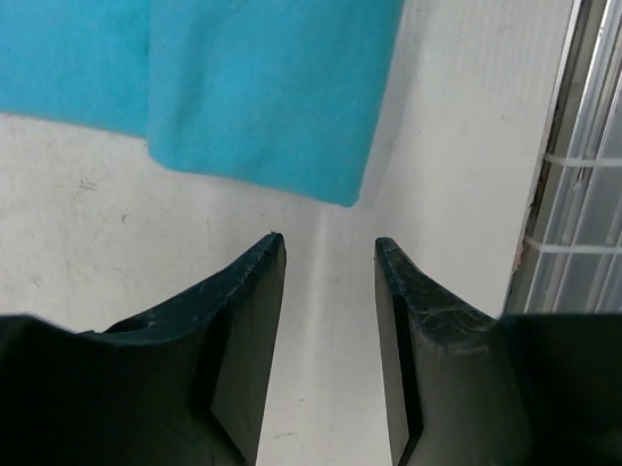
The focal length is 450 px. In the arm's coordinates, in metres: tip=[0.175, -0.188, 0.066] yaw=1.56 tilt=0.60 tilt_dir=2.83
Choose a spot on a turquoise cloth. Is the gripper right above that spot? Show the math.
Turquoise cloth: pixel (230, 42)
Where the gripper would land: (309, 198)
Error right in the picture ≈ -0.030 m
Error up in the picture ≈ 0.066 m
Picture right, in the arm's axes = (cos(yaw), sin(yaw)) = (cos(1.56), sin(1.56)) = (0.011, 1.000)
Picture up, in the arm's axes = (-sin(yaw), cos(yaw)) = (-1.000, 0.011)
Move = error right · picture right + error up · picture up = -0.030 · (0.011, 1.000) + 0.066 · (-1.000, 0.011) = (-0.066, -0.029) m
Target = tip + move = (0.175, -0.188) + (-0.066, -0.029) = (0.109, -0.217) m
Length of the move = √((-0.066)² + (-0.029)²) = 0.072 m
Lined up (within 0.02 m)? 0.072 ≥ 0.02, so no
